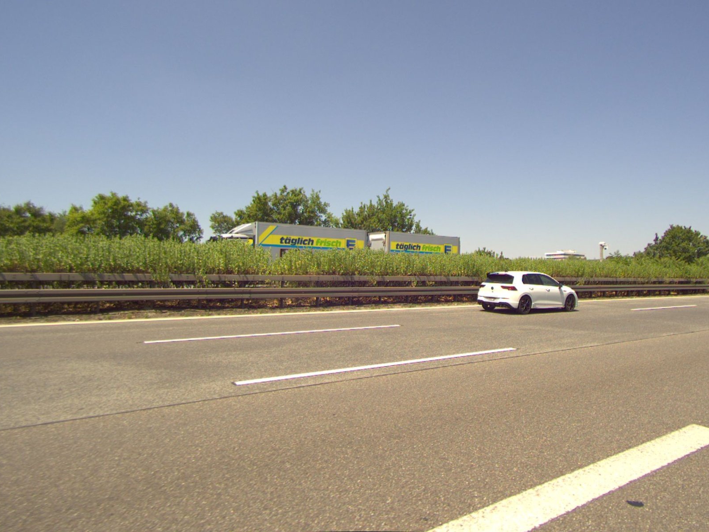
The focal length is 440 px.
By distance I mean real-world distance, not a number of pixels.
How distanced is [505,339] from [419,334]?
1.76m

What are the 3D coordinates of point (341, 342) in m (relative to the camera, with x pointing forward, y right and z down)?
(8.28, -0.25, 1.39)

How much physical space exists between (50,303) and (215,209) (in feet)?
82.2

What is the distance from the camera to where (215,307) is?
13.1 m

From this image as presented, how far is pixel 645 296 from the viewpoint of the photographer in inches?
896

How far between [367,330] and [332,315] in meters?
2.69

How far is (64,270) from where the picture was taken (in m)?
11.5

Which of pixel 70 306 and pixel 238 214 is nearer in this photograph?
pixel 70 306

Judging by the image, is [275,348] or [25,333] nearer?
[275,348]

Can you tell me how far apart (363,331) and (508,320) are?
4.79 meters

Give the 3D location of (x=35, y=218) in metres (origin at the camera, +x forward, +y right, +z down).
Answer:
(29.30, -20.89, -3.00)

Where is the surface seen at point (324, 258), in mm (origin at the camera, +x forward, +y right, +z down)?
(15838, -1075, -260)

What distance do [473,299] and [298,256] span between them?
6202mm

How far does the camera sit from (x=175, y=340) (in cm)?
826

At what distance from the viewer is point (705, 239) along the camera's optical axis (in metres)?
76.2

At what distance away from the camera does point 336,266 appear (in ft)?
51.9

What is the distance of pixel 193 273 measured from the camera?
514 inches

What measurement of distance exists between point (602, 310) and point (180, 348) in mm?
13949

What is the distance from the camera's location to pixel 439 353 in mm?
7408

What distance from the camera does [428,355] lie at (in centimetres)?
720

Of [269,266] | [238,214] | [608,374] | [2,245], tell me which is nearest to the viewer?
[608,374]

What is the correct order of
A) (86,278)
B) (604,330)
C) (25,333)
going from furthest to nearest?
1. (86,278)
2. (604,330)
3. (25,333)

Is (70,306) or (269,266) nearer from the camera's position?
(70,306)
